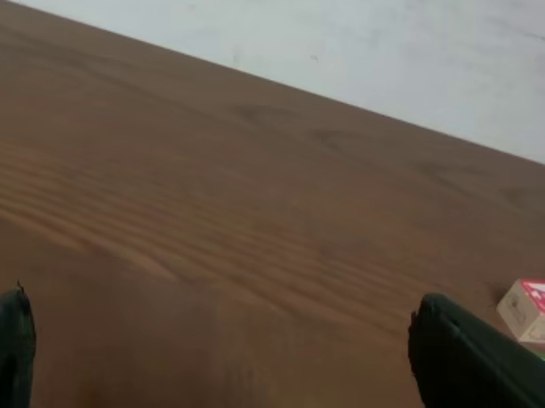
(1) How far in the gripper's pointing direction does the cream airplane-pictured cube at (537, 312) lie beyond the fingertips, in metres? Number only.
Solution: 0.178
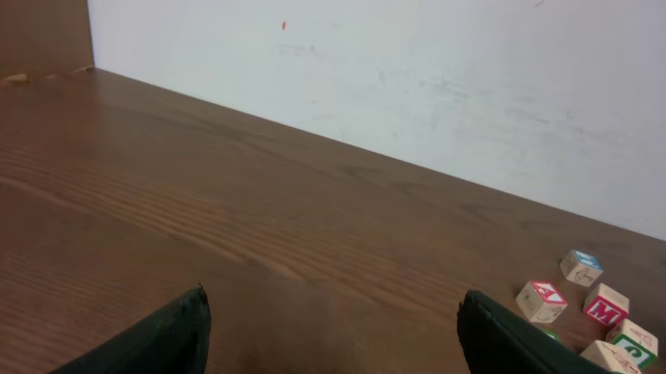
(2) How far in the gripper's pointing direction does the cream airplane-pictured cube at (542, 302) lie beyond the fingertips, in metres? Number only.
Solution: 0.178
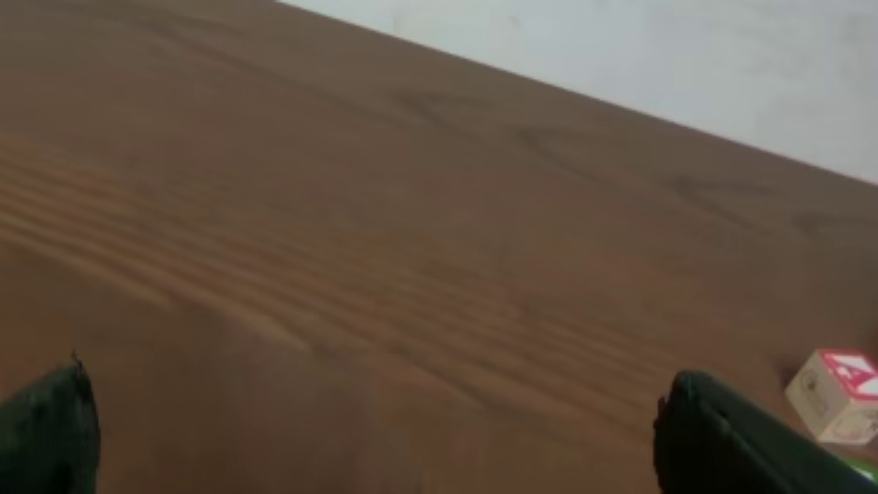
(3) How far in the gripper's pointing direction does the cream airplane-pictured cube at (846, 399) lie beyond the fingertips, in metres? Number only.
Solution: 0.178
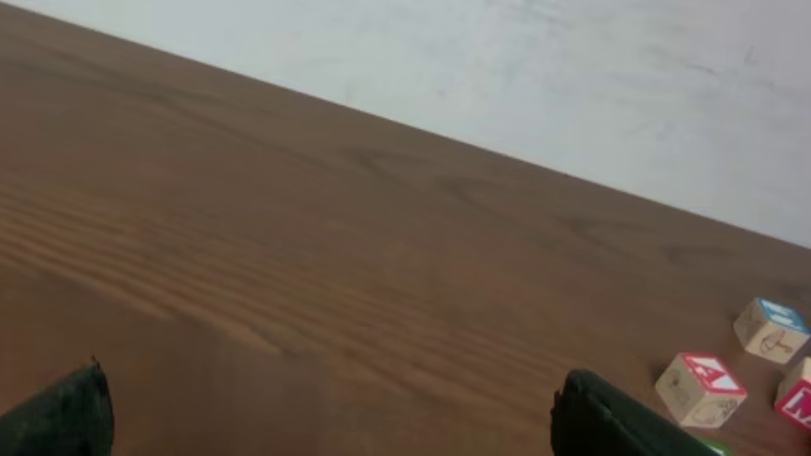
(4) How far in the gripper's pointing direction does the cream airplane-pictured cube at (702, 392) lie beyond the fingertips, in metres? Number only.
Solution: 0.178
